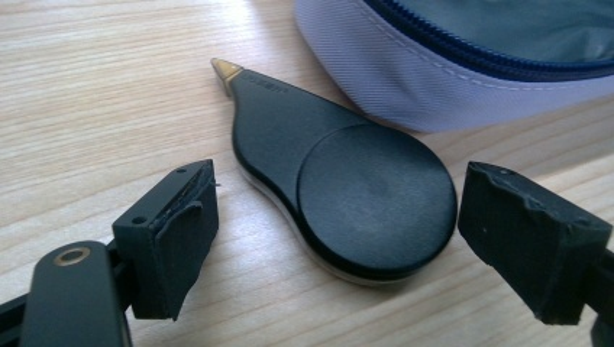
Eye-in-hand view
How far is the black teardrop-shaped correction tape near (356, 182) from where the picture was taken?
9.3 cm

the depth at the pencil case near (443, 65)?
8.2 cm

what length is the black teardrop-shaped correction tape near (356, 182)
7.0 cm

